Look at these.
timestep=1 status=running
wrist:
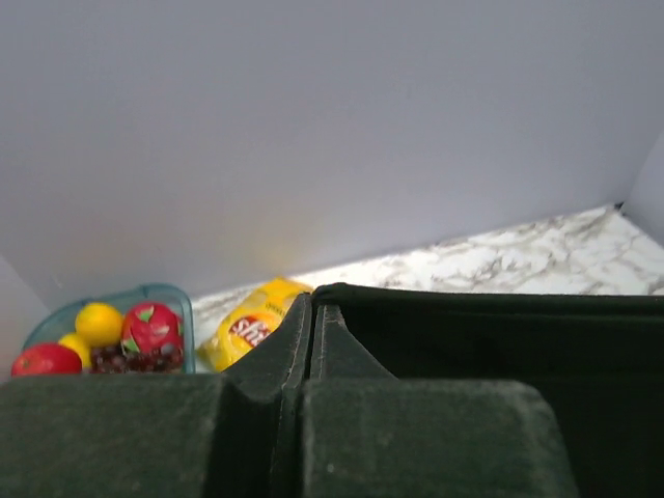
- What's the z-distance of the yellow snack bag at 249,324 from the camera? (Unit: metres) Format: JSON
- {"result_m": 0.658}
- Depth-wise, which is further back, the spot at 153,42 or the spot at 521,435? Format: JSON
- {"result": "spot at 153,42"}
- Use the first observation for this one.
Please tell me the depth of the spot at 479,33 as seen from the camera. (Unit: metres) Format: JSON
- {"result_m": 0.577}
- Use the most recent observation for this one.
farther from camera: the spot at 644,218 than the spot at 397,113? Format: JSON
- {"result": true}
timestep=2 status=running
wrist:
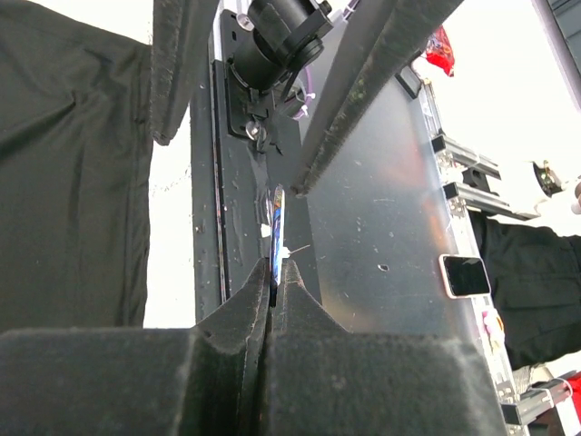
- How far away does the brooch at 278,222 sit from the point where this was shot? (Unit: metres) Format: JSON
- {"result_m": 0.114}
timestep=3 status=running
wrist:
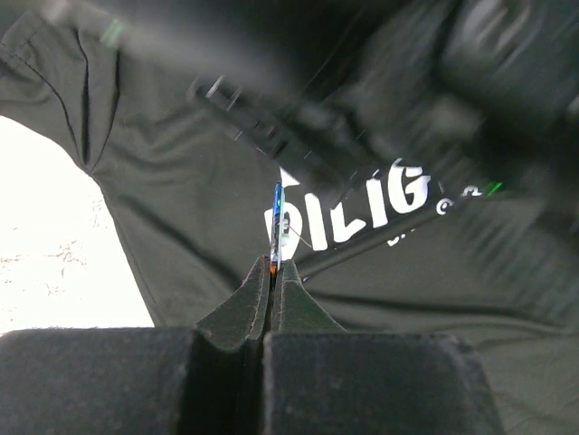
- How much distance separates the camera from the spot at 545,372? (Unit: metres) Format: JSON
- {"result_m": 0.289}
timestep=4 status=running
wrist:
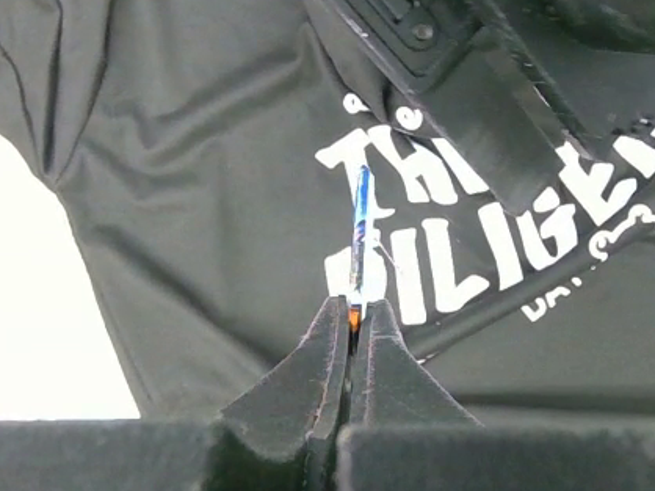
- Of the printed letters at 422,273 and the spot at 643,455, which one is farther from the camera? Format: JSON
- {"result": "printed letters at 422,273"}
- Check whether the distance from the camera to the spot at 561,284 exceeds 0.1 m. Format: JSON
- {"result": true}
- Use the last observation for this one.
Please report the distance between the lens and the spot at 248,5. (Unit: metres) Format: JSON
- {"result_m": 0.303}
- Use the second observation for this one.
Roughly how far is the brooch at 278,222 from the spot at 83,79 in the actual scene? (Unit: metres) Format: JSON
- {"result_m": 0.328}
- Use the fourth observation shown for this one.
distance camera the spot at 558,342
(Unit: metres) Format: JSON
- {"result_m": 0.291}
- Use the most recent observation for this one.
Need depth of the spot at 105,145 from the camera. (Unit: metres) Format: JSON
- {"result_m": 0.314}
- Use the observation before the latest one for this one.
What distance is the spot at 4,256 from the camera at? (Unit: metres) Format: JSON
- {"result_m": 0.312}
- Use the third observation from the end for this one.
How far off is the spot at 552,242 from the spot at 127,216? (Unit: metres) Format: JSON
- {"result_m": 1.009}
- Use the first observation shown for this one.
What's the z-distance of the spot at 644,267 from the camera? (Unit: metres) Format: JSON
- {"result_m": 0.760}
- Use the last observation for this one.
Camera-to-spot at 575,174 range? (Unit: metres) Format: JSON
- {"result_m": 0.283}
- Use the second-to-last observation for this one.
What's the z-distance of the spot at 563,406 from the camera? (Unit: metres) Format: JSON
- {"result_m": 0.292}
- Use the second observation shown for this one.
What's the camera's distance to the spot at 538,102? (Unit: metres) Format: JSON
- {"result_m": 1.153}
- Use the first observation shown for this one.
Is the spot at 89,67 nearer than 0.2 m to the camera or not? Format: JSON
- {"result": false}
